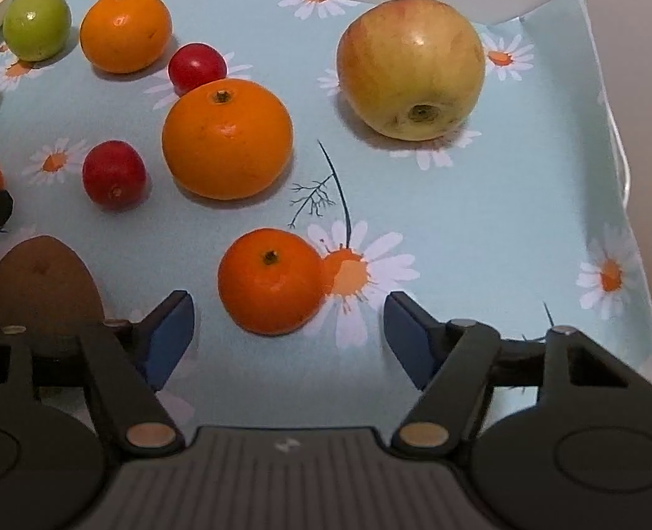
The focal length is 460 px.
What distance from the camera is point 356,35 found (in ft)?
0.630

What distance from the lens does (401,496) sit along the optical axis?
0.166 feet

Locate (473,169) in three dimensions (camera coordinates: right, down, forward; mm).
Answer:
(75, -46, 222)

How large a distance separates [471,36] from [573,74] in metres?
0.090

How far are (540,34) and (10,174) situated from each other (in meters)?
0.344

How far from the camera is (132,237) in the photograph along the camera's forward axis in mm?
192

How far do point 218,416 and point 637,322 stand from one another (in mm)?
166

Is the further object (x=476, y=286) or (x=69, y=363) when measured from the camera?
(x=476, y=286)

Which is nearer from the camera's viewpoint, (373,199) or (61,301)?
(61,301)

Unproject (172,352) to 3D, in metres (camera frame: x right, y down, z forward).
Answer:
(-0.040, 0.024, 0.118)

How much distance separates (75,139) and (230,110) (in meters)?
0.111

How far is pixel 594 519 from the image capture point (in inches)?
1.66

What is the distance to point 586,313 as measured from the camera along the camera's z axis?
0.588ft

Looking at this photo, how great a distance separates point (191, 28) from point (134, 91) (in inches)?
3.02

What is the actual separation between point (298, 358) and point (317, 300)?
0.023 m

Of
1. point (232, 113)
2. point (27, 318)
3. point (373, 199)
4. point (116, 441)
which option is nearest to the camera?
point (116, 441)

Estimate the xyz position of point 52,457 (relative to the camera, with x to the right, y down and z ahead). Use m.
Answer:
(-0.035, 0.027, 0.050)

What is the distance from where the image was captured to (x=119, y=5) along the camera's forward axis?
22.4cm

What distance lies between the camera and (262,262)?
0.156 metres

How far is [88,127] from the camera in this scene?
22.9 cm

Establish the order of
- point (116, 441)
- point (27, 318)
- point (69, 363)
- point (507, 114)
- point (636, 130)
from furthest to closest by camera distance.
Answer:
point (636, 130) → point (507, 114) → point (27, 318) → point (69, 363) → point (116, 441)

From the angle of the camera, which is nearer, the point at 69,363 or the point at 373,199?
the point at 69,363

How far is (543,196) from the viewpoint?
214 millimetres
